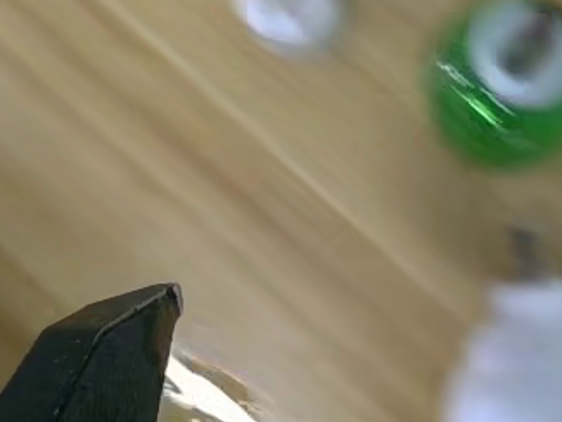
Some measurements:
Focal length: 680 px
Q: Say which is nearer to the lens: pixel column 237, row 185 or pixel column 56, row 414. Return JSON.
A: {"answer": "pixel column 56, row 414"}
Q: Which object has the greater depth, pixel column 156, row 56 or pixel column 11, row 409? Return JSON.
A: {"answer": "pixel column 156, row 56"}
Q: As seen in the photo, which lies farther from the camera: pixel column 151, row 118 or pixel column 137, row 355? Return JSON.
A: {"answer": "pixel column 151, row 118"}
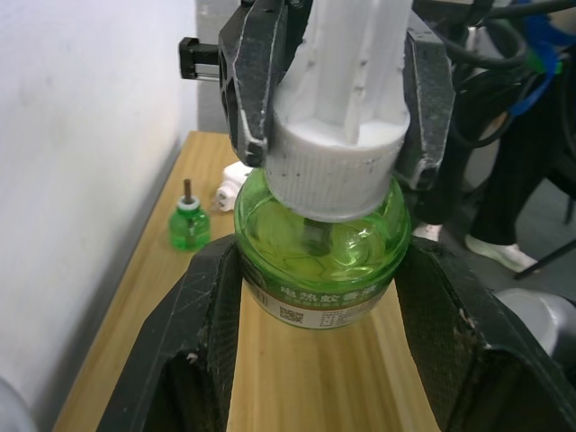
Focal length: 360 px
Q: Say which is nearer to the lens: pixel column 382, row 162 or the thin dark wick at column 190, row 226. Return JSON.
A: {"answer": "pixel column 382, row 162"}
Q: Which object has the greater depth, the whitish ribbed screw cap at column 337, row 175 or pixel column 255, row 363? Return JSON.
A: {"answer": "pixel column 255, row 363"}
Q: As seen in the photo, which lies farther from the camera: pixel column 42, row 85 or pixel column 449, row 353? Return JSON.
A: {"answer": "pixel column 42, row 85"}
